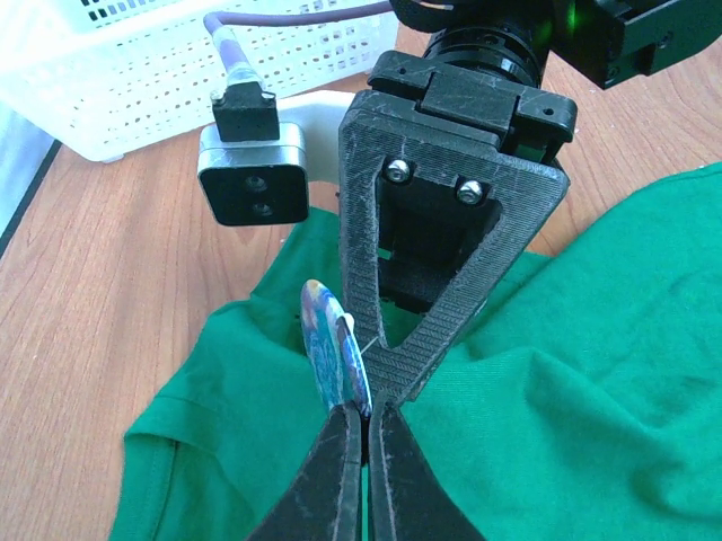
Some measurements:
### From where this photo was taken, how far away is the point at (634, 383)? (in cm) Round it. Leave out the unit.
19

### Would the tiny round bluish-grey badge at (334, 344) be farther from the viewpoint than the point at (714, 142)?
no

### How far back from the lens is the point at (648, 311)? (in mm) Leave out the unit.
211

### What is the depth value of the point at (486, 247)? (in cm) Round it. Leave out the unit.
12

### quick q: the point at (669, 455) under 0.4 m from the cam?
yes

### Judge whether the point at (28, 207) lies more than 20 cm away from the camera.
yes

